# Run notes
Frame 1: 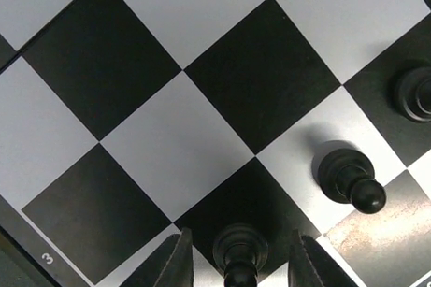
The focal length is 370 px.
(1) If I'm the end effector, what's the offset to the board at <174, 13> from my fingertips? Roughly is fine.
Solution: Left: 19 mm / up: 56 mm / forward: 30 mm.
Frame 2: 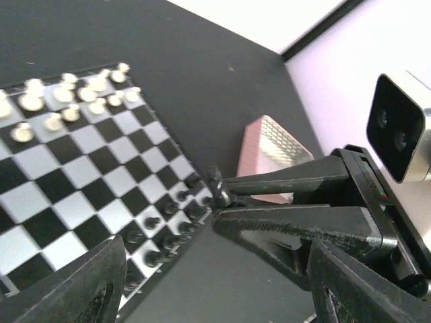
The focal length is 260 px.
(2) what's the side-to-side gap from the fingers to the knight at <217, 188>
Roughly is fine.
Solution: Left: 1 mm.
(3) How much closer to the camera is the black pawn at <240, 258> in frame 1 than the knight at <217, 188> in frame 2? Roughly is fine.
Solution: 49 mm.
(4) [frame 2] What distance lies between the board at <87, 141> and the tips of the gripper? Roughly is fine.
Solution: Around 281 mm.
